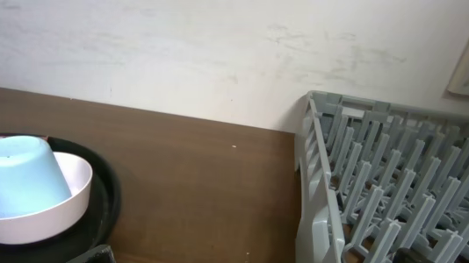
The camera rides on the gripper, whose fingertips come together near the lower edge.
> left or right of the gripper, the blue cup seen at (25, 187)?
left
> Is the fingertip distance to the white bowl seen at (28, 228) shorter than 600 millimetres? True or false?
true
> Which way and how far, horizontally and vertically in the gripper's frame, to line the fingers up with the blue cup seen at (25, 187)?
0.207 metres left and 0.062 metres down
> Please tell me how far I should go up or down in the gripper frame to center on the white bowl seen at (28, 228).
0.098 metres down
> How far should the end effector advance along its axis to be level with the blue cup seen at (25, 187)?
0.150 metres
